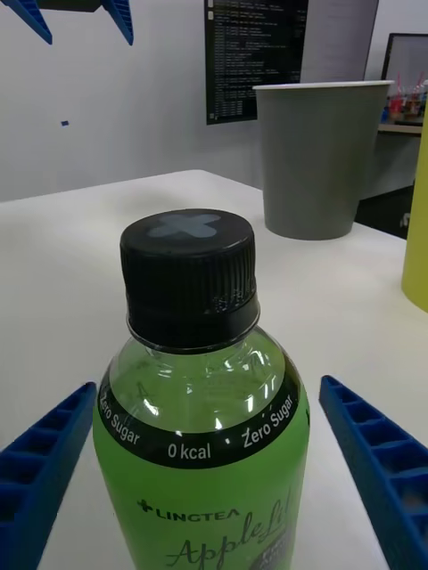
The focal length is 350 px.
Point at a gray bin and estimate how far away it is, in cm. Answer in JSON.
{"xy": [322, 155], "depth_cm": 50.4}
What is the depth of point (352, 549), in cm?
19.6
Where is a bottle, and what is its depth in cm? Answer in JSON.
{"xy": [205, 393], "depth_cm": 8.0}
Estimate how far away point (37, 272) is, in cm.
52.2
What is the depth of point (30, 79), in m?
1.448
